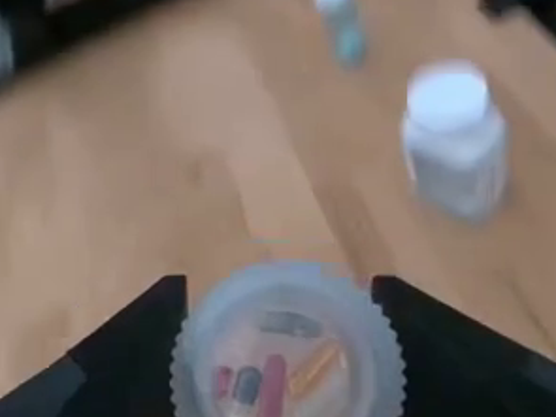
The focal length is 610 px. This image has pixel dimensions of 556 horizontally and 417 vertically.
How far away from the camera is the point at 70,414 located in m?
0.059

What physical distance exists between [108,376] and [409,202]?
325mm

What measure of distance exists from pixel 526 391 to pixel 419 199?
31.6cm

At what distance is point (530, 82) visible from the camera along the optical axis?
0.397m

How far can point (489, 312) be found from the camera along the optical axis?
0.326 metres

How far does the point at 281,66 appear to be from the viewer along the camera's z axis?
0.480 metres

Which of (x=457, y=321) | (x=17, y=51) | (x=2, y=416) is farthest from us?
(x=17, y=51)

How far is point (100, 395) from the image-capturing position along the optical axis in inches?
2.51

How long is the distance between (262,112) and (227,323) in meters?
0.391

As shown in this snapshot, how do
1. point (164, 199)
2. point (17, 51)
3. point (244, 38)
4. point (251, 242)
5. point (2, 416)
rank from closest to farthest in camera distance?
1. point (2, 416)
2. point (251, 242)
3. point (164, 199)
4. point (244, 38)
5. point (17, 51)

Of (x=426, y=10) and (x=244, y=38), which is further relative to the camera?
(x=244, y=38)

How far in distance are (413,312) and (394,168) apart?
30.8 cm

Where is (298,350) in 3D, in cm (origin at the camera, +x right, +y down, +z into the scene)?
(0.2, 1.7, 7.6)

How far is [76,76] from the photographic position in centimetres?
56.6

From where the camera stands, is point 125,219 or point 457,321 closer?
point 457,321

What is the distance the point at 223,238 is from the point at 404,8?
22.8 centimetres

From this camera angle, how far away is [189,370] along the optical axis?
7.7 centimetres

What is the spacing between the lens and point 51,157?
51.2 cm

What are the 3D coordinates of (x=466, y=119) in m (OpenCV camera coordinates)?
(0.089, -0.042, 0.296)

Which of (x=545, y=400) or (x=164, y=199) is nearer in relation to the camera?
(x=545, y=400)

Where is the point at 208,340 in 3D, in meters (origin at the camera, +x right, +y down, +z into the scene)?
(-0.009, 0.017, 0.078)

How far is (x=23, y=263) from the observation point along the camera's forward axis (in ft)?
1.487

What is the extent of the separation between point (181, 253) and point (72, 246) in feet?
0.313
